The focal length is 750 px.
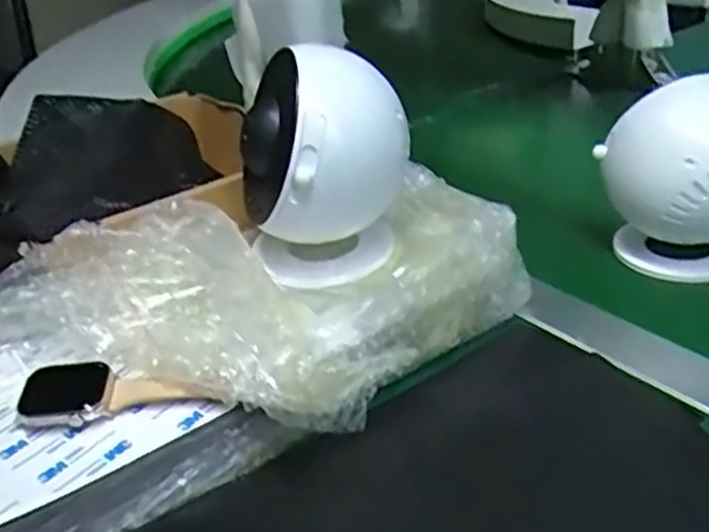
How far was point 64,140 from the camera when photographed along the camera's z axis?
46.0cm

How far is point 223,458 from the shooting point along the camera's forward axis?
35.6 cm

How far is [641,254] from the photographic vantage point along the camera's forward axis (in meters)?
0.53

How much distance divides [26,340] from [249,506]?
0.483 feet

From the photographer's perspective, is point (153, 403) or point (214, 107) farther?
point (214, 107)

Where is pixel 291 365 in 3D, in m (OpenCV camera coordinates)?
(-0.029, 0.045, 0.342)

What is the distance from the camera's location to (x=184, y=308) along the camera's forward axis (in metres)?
0.38

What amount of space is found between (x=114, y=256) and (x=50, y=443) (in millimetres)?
111

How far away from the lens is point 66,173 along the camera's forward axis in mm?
453

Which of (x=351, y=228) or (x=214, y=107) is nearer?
(x=351, y=228)

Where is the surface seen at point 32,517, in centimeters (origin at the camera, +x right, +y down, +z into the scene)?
(-13.3, 10.4, 31.1)

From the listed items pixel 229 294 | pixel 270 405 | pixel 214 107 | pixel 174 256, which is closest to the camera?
pixel 270 405

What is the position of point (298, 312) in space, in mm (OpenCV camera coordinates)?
(-30, 25, 403)

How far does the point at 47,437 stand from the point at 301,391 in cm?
12.2

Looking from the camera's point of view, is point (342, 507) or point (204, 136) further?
point (204, 136)

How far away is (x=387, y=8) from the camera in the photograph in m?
1.80

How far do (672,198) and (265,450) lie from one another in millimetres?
284

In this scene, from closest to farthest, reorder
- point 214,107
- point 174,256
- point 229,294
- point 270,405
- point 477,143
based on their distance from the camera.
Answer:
1. point 270,405
2. point 229,294
3. point 174,256
4. point 214,107
5. point 477,143

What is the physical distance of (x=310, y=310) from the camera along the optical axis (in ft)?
1.36

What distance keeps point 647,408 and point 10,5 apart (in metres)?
1.68

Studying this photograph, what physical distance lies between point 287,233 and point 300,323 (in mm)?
49

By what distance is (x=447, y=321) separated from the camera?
1.379 ft

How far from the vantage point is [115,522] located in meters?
0.34
